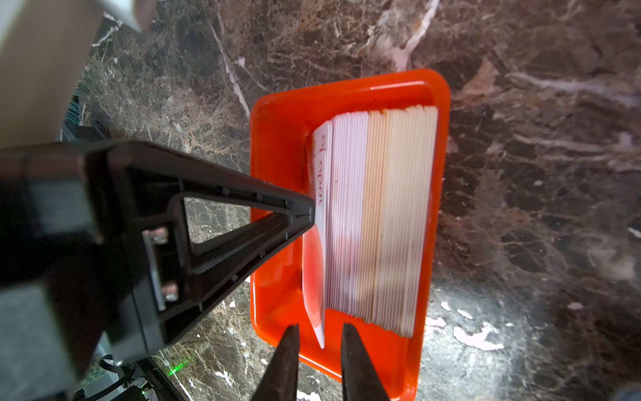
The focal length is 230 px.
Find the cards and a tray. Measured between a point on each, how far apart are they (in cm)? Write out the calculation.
Cards: pixel (381, 215), depth ~ 9.3 cm
Tray: pixel (277, 139), depth ~ 13.3 cm
Offset across the image ~ 6.4 cm
Depth offset = 13.3 - 9.3 = 4.0 cm
Distance = sqrt(offset across the image**2 + depth offset**2) = sqrt(6.4**2 + 4.0**2) = 7.5 cm
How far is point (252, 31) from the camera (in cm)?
16.8
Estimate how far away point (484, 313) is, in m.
0.114
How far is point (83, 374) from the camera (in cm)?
5.3
